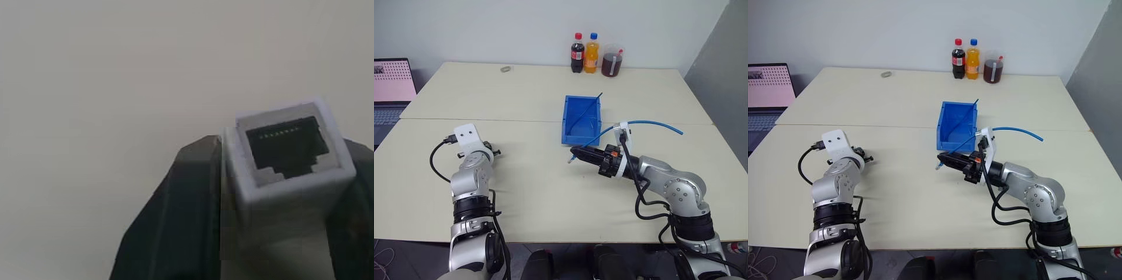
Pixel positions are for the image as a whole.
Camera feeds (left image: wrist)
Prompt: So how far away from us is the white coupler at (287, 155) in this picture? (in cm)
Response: About 7.6 centimetres.

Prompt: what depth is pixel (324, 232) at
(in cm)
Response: About 8.8 centimetres.

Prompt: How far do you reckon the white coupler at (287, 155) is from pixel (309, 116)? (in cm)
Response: About 0.9 centimetres.

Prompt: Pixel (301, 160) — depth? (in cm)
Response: About 7.5 centimetres.

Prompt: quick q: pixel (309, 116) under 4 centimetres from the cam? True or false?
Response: False.

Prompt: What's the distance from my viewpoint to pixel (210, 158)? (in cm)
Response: About 7.9 centimetres.

